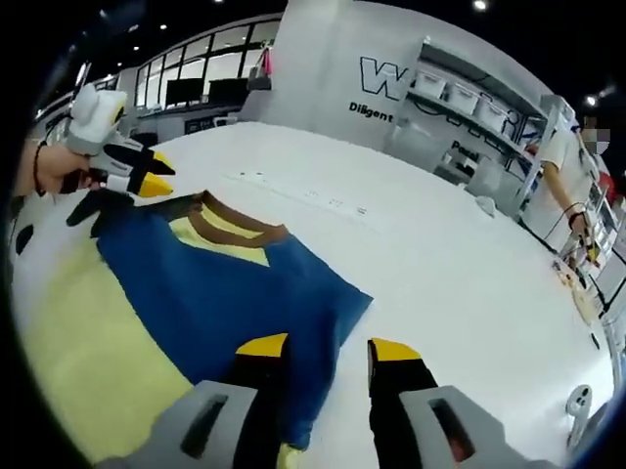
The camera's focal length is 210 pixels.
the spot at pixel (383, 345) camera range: 0.093 m.
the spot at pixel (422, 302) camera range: 0.201 m.
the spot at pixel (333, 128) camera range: 2.213 m.
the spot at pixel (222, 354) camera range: 0.116 m.
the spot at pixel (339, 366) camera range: 0.135 m.
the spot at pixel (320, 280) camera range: 0.192 m.
